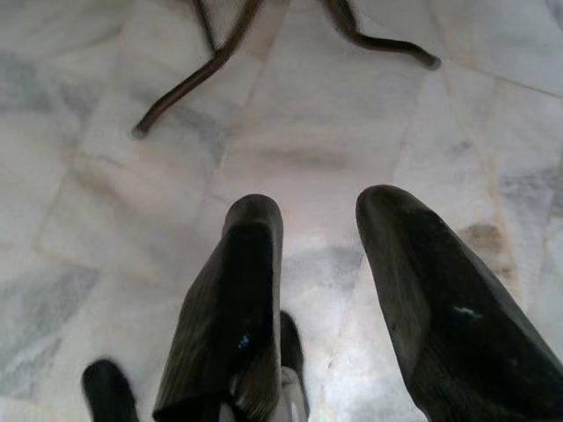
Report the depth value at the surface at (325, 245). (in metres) about 0.655 m
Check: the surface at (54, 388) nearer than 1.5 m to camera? yes
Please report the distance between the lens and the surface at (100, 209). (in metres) about 0.670 m
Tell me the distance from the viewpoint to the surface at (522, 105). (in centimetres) about 73.4 cm
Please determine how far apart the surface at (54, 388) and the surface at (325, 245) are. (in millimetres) about 534 mm
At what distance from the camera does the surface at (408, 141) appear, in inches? about 27.4 in
